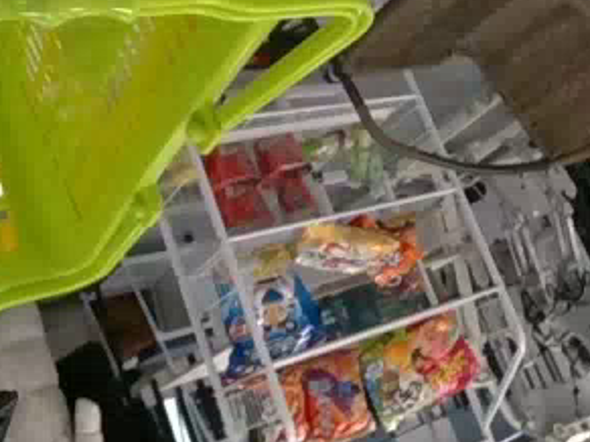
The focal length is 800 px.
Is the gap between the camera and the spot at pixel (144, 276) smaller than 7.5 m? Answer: Yes.
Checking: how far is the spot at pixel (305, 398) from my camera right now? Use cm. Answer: Roughly 184.7 cm.
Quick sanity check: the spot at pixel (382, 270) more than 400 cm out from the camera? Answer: No.
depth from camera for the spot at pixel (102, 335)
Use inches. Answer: Close to 156.9 in.
